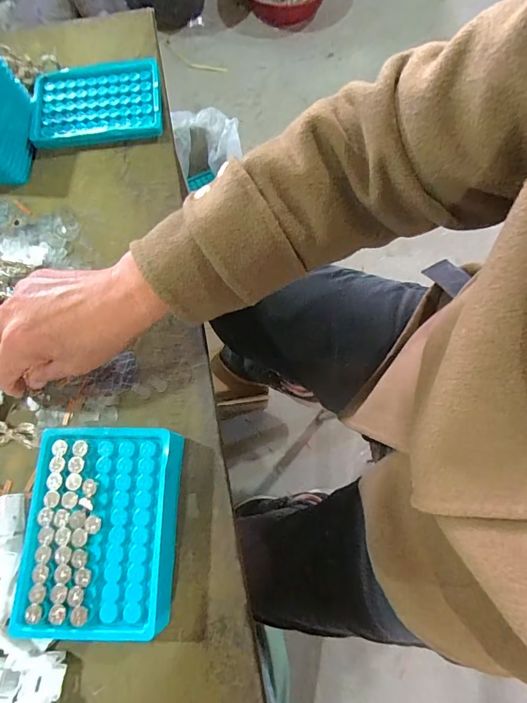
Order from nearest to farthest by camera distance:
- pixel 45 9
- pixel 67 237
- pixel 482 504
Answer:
pixel 482 504 → pixel 67 237 → pixel 45 9

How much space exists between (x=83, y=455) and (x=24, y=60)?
43.3 cm

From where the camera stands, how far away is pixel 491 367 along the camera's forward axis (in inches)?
7.79

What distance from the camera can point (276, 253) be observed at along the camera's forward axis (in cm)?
28.0

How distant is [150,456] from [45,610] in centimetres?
11.2

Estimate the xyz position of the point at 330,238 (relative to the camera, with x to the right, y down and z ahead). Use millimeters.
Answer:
(50, -83, 290)

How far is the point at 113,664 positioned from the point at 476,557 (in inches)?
9.92

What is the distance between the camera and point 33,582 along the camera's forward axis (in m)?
0.256

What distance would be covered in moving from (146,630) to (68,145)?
43.4 cm

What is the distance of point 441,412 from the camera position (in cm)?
22.8

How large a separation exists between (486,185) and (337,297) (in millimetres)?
235

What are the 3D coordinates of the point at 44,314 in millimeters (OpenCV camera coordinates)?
(-145, -24, 261)

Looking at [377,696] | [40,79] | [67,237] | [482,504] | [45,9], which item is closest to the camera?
[482,504]

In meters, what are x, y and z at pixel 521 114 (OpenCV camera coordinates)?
(0.125, -0.114, 0.189)

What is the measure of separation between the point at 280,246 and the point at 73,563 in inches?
10.05

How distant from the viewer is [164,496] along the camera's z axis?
281 mm

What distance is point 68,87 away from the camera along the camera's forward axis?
415 mm

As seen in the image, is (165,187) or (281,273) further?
(165,187)

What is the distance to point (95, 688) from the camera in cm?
26.7

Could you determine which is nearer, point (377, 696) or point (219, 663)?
point (219, 663)

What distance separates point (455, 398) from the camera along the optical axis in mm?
218

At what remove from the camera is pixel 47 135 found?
39.7cm

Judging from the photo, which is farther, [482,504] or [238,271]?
[238,271]
